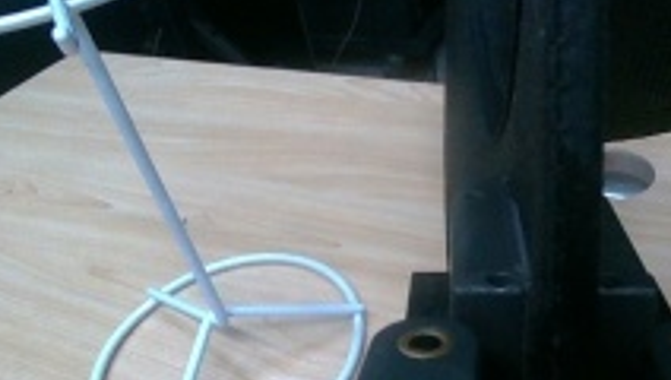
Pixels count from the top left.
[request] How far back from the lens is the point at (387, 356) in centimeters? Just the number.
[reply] 7.2
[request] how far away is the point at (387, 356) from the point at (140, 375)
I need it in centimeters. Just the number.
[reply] 31.8
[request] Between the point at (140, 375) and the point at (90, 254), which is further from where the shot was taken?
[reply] point at (90, 254)
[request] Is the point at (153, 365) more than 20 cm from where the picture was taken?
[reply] Yes.
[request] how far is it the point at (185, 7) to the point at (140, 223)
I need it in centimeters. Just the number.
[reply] 128.4
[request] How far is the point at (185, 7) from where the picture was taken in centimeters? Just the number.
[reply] 166.2
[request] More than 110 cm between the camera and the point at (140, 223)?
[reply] No.
